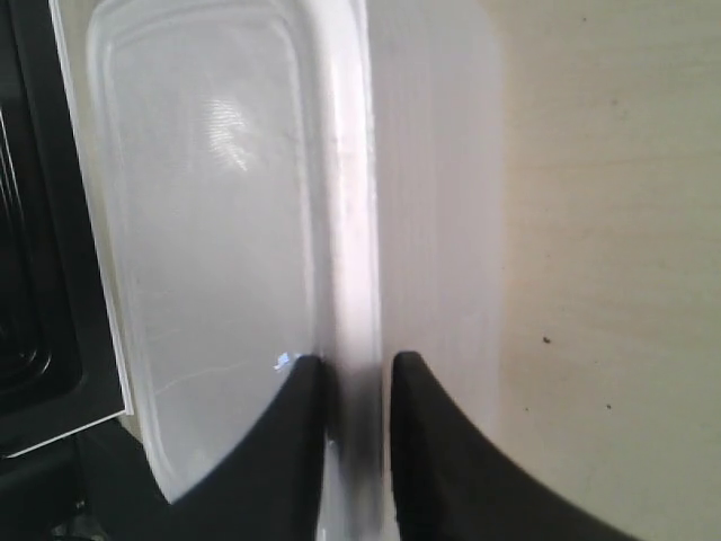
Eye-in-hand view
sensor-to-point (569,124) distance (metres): 0.14
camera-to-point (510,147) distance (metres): 0.15
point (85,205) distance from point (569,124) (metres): 0.33
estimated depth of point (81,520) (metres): 0.51
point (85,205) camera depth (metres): 0.37
